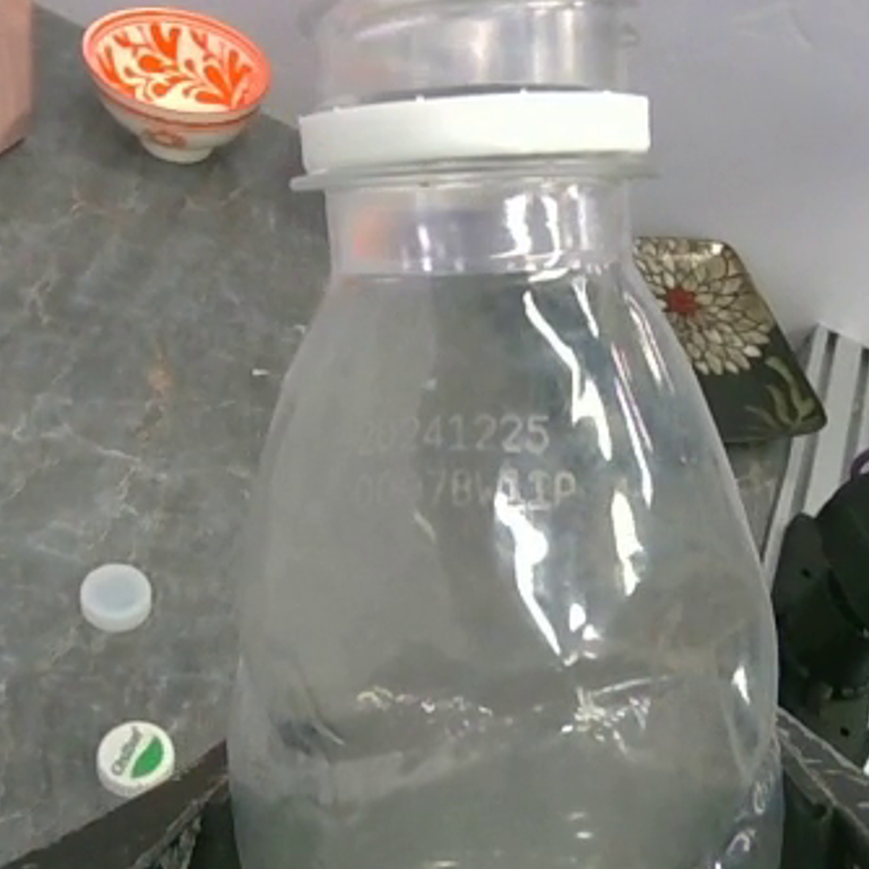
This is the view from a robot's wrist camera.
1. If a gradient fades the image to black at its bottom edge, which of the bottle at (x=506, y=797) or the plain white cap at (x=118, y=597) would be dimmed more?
the bottle
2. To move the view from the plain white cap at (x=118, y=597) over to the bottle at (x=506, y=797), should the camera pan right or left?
right
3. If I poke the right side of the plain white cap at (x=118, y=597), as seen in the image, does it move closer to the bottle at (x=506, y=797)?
no
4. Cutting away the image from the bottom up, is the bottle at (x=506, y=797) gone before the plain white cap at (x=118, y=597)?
yes
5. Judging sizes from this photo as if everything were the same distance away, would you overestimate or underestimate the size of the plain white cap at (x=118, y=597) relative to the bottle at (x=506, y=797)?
underestimate
